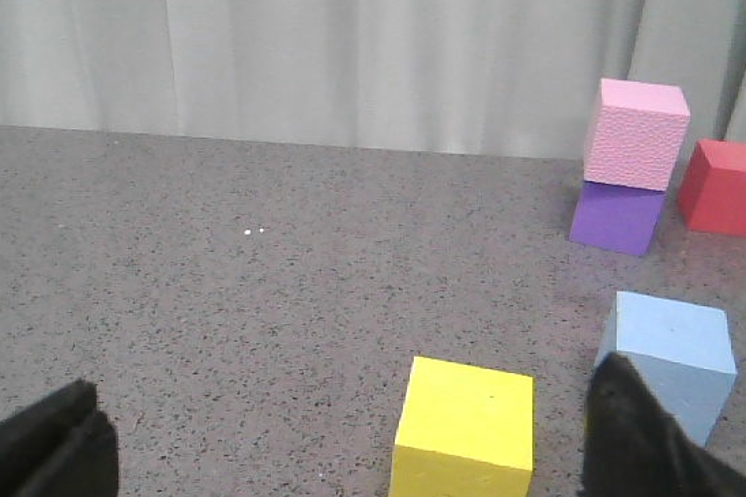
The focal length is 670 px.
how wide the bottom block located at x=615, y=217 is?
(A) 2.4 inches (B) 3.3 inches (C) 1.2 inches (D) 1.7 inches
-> (A) 2.4 inches
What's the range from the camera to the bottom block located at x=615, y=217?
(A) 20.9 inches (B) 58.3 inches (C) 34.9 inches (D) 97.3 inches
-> (A) 20.9 inches
